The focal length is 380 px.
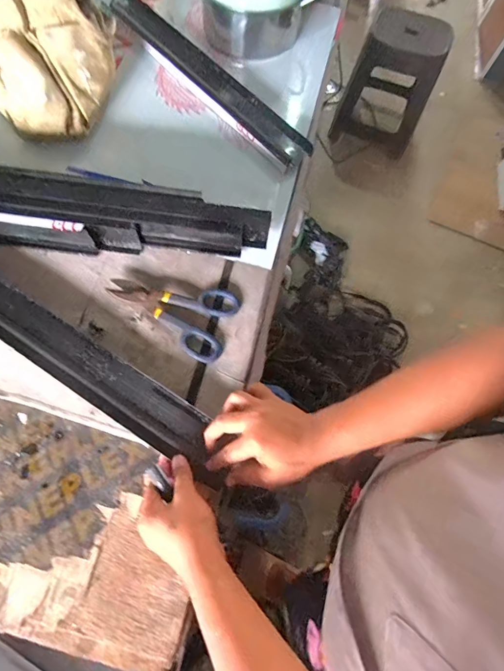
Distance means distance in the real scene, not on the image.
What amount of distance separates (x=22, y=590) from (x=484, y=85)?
239.1 cm

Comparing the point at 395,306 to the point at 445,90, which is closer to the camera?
the point at 395,306

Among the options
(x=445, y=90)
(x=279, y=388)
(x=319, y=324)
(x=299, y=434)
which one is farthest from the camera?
(x=445, y=90)

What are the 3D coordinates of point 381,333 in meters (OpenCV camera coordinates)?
(0.478, -0.019, 1.429)

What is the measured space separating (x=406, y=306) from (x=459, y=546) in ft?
4.553

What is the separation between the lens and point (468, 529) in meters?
0.274

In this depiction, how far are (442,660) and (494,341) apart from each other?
259 mm

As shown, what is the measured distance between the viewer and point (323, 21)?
84.1cm

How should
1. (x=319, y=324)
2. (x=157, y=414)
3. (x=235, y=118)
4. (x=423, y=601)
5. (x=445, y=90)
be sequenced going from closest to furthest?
(x=423, y=601) → (x=157, y=414) → (x=235, y=118) → (x=319, y=324) → (x=445, y=90)

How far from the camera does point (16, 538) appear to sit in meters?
0.474

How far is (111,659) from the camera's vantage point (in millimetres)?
449

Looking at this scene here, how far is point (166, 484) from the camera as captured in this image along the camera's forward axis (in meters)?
0.459

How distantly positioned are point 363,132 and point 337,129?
11.7 centimetres

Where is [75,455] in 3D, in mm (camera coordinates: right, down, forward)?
(-231, 153, 508)

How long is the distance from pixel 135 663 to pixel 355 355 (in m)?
1.077

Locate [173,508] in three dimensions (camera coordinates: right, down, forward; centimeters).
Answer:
(-8.5, 18.3, 42.6)

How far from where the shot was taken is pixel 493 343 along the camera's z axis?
1.239 ft

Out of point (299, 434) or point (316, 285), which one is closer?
point (299, 434)

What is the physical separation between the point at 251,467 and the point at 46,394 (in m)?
0.298

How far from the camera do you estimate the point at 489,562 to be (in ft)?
0.807

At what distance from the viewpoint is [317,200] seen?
5.230ft

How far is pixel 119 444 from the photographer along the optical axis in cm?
51.6

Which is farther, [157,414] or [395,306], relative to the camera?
[395,306]
